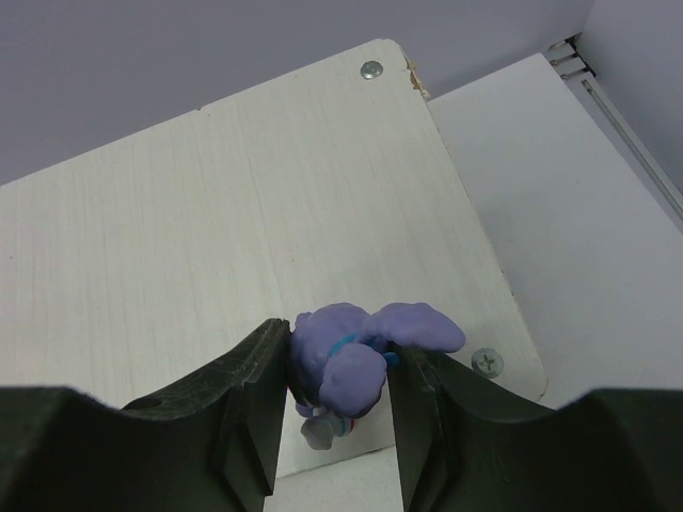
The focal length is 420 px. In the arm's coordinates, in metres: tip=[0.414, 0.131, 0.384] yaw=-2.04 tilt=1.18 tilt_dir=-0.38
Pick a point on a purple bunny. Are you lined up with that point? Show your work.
Purple bunny: pixel (339, 356)
Where the gripper would land, going straight down: (331, 307)
Gap right in the image ≈ 0.010 m
Gap up in the image ≈ -0.020 m
Image right, in the arm's axes = (cos(yaw), sin(yaw)) = (cos(-2.04), sin(-2.04)) = (-0.452, -0.892)
Image up, in the arm's axes = (-sin(yaw), cos(yaw)) = (0.892, -0.452)
Move = gap right * image right + gap up * image up = 0.010 * (-0.452, -0.892) + (-0.020) * (0.892, -0.452) = (-0.022, 0.000) m
New position = tip + move = (0.414, 0.131) + (-0.022, 0.000) = (0.392, 0.131) m
Distance to move = sqrt((-0.022)^2 + 0.000^2) = 0.022 m
Lined up (within 0.02 m)? 0.022 >= 0.02, so no
